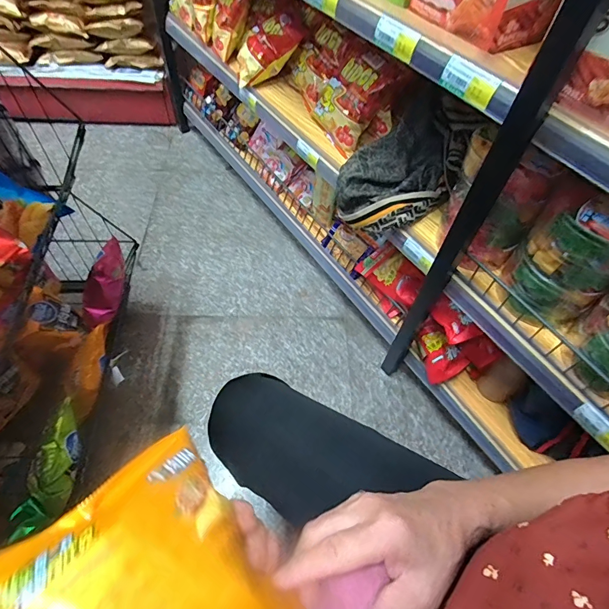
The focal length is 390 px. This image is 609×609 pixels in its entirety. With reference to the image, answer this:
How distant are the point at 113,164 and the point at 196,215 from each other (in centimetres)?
39.7

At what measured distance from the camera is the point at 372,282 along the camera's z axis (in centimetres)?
95.9

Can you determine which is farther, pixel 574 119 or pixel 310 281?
pixel 310 281

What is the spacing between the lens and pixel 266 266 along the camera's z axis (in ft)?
3.827

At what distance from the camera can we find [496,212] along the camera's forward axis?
594 millimetres

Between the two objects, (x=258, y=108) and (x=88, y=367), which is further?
(x=258, y=108)

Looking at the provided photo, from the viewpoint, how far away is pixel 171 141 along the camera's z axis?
146.1cm

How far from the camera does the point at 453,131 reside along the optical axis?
0.752m

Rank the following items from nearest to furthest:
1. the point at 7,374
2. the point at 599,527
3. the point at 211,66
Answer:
the point at 599,527, the point at 7,374, the point at 211,66

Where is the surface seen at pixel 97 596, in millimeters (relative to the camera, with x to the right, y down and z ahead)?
(-108, 153, 206)

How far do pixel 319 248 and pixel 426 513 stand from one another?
0.844 metres

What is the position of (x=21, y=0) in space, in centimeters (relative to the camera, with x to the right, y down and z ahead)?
(-89.1, -95.8, 124.3)

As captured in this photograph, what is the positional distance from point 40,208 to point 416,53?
0.610 meters

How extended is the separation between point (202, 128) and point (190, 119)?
0.350 feet

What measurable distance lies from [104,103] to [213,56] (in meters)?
0.651

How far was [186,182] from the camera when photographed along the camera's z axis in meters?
1.352

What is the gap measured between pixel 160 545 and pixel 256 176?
1124 mm

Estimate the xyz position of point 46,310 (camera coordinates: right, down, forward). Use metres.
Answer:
(-0.522, 0.013, 0.800)

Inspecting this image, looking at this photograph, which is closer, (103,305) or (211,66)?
(103,305)

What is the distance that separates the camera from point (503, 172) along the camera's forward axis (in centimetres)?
53.1

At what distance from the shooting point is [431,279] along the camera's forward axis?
2.461 ft

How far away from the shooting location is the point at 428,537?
9.93 inches

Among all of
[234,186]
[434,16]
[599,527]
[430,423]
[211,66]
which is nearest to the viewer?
[599,527]
